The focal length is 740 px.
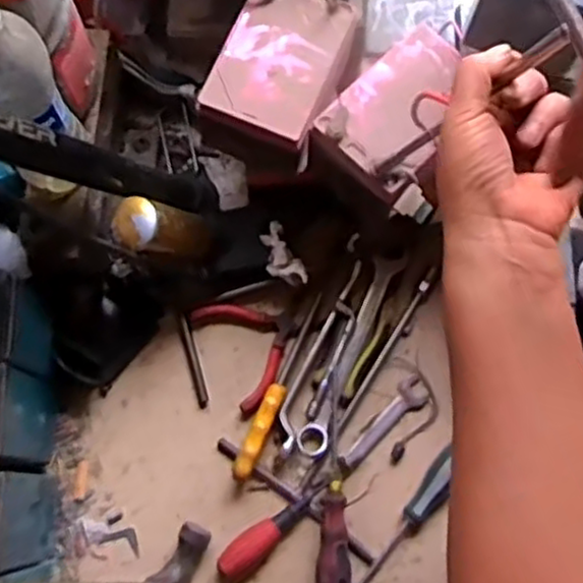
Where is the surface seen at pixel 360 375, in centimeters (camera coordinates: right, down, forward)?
(7.0, 8.3, 75.1)

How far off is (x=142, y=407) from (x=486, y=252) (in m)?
0.458

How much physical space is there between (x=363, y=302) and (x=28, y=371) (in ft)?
1.063

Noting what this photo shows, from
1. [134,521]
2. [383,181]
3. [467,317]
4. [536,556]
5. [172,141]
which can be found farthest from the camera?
[172,141]

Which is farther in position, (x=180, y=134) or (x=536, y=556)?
(x=180, y=134)

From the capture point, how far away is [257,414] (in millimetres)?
723

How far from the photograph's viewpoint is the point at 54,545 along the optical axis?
27.66 inches

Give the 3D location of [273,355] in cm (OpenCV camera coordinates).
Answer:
(-1.8, 6.2, 75.6)

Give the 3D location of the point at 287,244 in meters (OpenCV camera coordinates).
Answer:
(-0.003, -0.049, 0.749)

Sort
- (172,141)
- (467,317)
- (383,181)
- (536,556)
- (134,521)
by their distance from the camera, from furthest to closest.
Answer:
(172,141) → (134,521) → (383,181) → (467,317) → (536,556)

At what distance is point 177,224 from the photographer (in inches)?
26.51

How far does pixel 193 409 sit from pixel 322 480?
143mm

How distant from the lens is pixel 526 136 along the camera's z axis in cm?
39.5

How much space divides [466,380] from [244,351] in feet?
1.370

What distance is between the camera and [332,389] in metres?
0.739

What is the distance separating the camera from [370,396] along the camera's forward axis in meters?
0.754

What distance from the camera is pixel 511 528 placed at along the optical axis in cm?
35.5

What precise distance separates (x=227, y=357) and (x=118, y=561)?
209 millimetres

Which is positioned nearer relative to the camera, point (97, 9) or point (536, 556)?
point (536, 556)

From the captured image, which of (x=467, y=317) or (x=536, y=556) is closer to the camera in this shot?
(x=536, y=556)

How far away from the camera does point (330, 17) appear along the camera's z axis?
25.67 inches

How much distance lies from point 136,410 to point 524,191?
48.2 centimetres

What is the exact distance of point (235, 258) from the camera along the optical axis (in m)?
0.768
